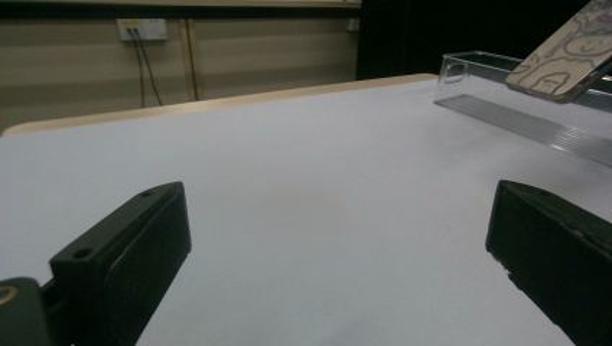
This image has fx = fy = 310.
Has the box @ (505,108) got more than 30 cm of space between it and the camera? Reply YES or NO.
YES.
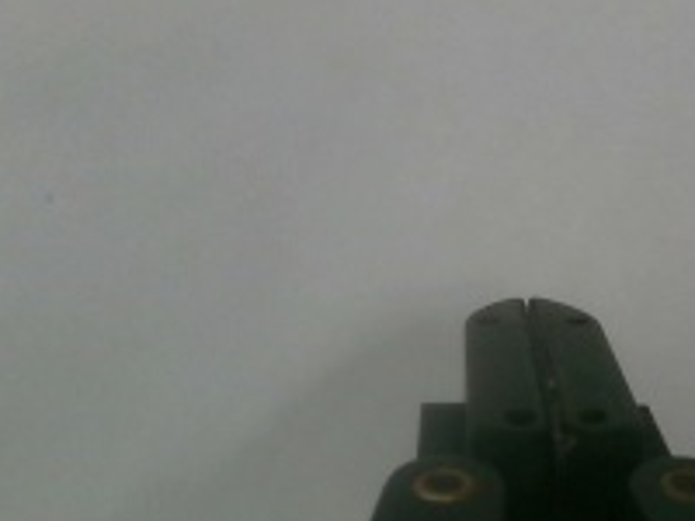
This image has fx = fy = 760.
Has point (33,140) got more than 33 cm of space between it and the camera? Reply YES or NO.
NO.
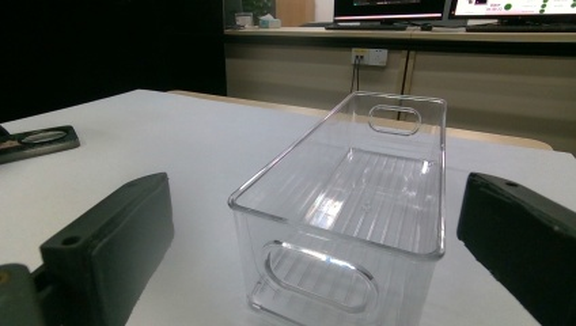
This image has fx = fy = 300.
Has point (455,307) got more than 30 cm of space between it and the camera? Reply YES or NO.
NO.
